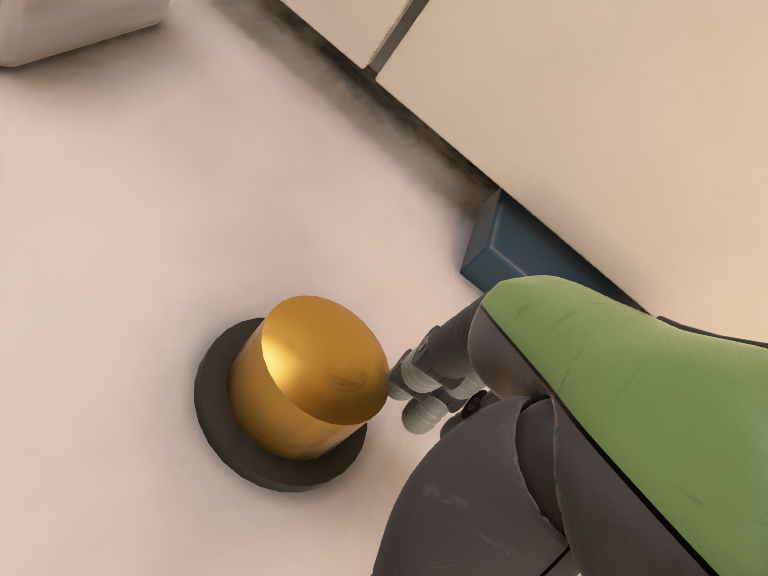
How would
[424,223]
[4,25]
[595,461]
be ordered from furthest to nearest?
[424,223] > [4,25] > [595,461]

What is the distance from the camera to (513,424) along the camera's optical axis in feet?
0.289

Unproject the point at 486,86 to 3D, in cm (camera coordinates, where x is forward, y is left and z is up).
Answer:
(36.4, -6.8, 13.3)

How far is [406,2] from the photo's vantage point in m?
0.350

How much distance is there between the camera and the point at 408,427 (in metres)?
0.216

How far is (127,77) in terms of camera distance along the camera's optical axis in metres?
0.297

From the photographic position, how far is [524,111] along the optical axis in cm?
36.7

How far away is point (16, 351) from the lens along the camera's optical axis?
183 millimetres

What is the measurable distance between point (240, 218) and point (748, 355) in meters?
0.249

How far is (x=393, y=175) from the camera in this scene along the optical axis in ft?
1.326

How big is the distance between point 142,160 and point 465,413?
19.3cm

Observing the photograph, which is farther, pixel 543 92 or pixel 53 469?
pixel 543 92

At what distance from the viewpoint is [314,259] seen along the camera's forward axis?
29.8 cm

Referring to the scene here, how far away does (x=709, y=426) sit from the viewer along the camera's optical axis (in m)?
0.061

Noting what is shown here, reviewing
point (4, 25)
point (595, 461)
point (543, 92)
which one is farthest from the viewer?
point (543, 92)

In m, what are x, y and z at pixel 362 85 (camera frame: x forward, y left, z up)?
(0.465, 0.018, 0.171)

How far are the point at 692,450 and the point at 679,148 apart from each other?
0.348 metres

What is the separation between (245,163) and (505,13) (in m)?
0.183

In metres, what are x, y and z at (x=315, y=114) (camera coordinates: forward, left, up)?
(0.391, 0.048, 0.123)

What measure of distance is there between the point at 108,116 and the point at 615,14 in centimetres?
28.6

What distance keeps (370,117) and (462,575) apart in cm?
39.6

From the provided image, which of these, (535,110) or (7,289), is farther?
(535,110)
